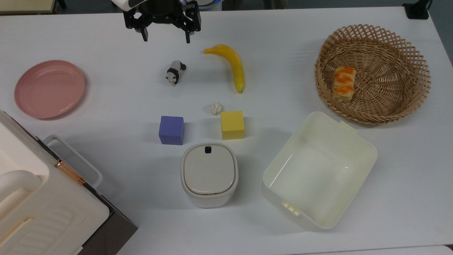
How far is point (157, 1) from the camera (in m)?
0.55
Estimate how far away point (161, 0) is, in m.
0.55
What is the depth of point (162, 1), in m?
0.55
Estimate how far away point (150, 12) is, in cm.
57.3
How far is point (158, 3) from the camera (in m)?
0.55
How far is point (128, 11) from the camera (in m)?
0.61
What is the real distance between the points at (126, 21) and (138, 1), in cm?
13.4
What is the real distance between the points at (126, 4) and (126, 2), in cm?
0.4
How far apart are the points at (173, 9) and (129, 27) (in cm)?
11.9
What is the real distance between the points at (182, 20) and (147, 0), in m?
0.10
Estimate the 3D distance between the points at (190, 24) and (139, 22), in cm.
10.5
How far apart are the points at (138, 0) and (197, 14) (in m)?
0.15
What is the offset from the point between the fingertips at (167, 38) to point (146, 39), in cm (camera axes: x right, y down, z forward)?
-4.5, 0.6, -0.7
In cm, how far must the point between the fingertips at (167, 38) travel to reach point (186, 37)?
5.1
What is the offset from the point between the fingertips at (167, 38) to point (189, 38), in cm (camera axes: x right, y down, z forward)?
5.0, 0.4, -1.0
